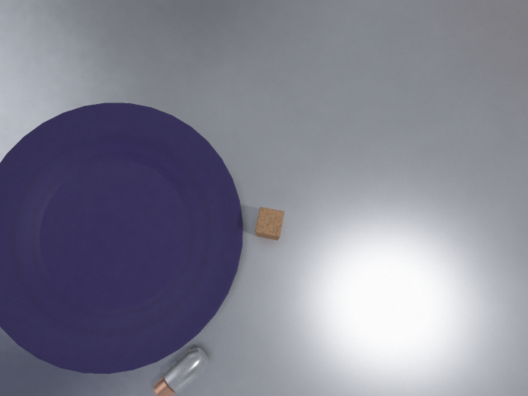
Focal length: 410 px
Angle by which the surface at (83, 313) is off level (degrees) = 20
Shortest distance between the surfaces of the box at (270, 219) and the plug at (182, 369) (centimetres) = 10
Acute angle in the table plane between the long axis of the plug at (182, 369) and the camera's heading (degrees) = 51
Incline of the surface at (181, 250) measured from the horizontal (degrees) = 1
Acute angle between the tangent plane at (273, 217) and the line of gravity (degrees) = 90
